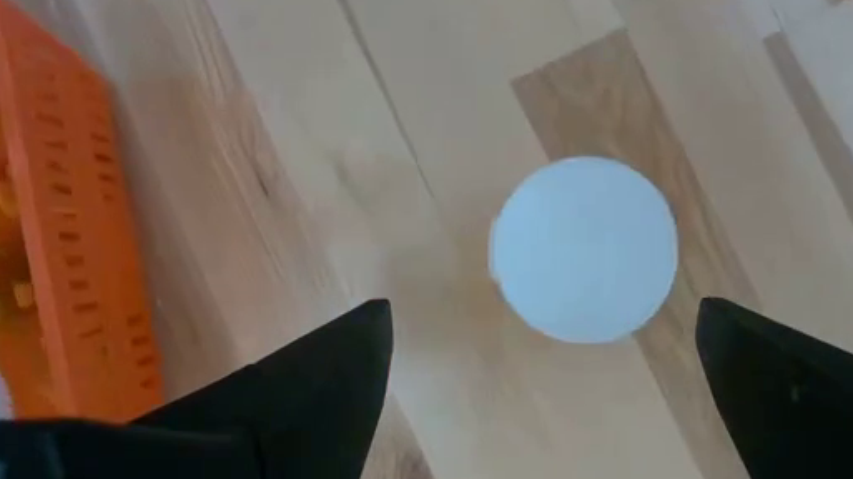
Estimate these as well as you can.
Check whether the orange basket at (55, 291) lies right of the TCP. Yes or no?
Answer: No
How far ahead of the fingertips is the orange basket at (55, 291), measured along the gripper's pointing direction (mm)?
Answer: 29 mm
